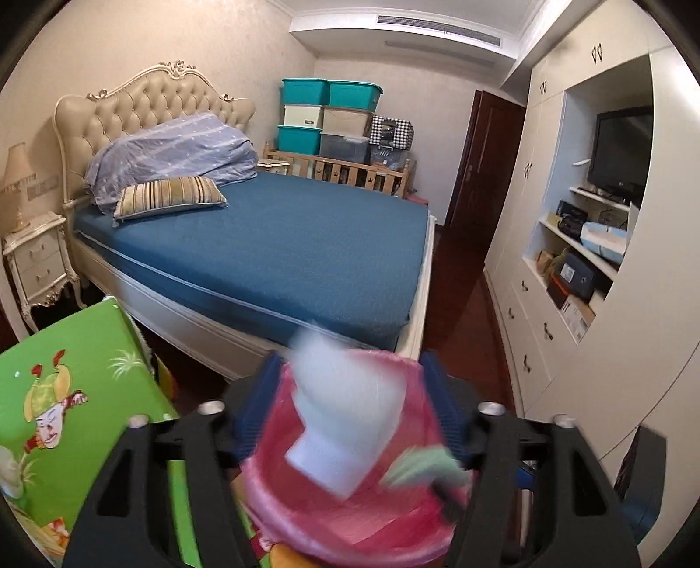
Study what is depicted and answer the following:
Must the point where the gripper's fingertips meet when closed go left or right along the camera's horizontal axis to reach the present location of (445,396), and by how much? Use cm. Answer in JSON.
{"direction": "right", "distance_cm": 3.2}

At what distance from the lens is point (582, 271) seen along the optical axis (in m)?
0.878

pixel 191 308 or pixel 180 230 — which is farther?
pixel 180 230

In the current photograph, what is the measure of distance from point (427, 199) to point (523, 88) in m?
2.269

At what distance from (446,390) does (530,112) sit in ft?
9.087

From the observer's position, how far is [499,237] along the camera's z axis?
2.242 metres

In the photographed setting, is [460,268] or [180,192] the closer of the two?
[180,192]

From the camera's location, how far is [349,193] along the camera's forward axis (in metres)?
1.785

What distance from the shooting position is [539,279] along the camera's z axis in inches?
50.31

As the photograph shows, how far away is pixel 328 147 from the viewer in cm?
279.1

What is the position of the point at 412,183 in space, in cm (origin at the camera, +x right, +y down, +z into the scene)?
(84.6, -147.8, 352.5)

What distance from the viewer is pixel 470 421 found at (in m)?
0.072

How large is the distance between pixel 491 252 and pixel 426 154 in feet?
5.801

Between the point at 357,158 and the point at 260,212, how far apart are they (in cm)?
201.0

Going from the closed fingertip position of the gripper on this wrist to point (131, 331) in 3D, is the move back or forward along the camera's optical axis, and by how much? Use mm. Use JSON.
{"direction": "forward", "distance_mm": 199}

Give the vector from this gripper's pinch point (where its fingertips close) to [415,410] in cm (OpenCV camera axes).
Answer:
(7.9, 11.5, 17.4)

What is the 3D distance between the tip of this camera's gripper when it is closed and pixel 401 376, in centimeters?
19.3

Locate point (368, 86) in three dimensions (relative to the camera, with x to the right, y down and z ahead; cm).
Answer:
(17.4, -218.3, 230.4)

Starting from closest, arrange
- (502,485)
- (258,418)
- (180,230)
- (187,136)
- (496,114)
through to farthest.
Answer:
(502,485), (258,418), (180,230), (187,136), (496,114)

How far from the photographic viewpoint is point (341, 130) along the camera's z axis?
265.7 centimetres

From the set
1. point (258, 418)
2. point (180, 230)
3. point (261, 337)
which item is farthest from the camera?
point (180, 230)

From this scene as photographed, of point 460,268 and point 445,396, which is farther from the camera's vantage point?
point 460,268

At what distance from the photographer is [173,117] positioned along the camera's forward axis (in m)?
1.417

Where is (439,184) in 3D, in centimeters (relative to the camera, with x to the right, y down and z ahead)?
(121.0, -145.3, 340.5)

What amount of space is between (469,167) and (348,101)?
1.697 m

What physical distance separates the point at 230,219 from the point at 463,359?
144.3cm

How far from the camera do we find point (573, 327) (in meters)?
0.830
